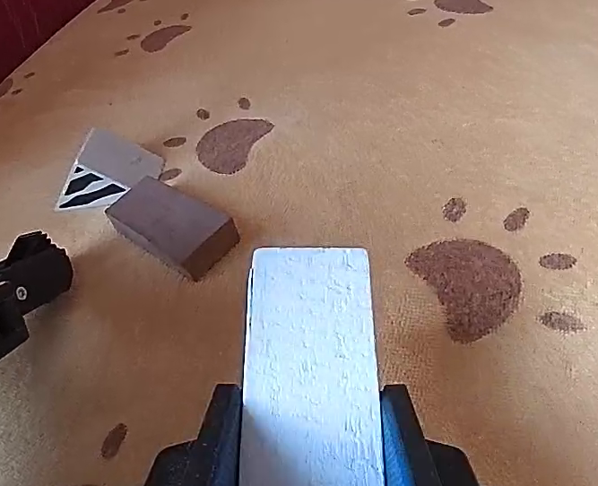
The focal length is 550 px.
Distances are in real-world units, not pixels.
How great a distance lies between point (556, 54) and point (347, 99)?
0.126 metres

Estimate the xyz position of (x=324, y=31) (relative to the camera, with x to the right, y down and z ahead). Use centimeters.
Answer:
(1.6, -13.6, 33.9)

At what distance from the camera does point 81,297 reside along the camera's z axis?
222 mm

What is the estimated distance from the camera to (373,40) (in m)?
0.319

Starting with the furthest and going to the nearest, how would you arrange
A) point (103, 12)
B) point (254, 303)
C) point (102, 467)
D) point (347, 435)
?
point (103, 12) > point (102, 467) > point (254, 303) > point (347, 435)

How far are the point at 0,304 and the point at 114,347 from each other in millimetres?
67

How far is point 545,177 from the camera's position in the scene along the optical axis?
8.50 inches

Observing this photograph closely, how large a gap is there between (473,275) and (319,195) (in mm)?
76

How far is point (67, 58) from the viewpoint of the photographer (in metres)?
0.414

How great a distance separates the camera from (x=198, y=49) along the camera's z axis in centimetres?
36.1

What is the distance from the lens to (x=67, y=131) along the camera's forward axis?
0.324 m

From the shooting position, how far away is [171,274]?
22.0 centimetres

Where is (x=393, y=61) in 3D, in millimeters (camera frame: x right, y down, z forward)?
(53, -103, 298)

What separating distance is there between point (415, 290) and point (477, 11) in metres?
0.230

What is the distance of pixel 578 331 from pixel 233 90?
22.8 centimetres

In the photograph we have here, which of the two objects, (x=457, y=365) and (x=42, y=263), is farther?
(x=42, y=263)

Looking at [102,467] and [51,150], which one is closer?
[102,467]

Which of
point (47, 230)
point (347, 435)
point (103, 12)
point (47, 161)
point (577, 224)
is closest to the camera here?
point (347, 435)

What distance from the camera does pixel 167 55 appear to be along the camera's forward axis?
0.366 metres

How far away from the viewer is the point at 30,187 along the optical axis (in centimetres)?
29.1

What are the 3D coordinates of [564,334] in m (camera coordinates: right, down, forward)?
(0.088, 0.030, 0.167)

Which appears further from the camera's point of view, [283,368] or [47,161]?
[47,161]

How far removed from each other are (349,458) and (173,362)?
0.337 ft
